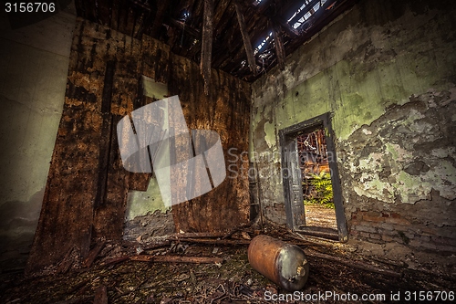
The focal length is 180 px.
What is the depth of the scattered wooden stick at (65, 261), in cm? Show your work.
Endpoints: (73, 246), (58, 273)
Actual span ≈ 45.8 cm
Apparent span = √((73 - 58)² + (273 - 246)²) = 31 px
Depth = focal length × actual span / apparent span = 180 × 45.8 / 31 = 265.9 cm
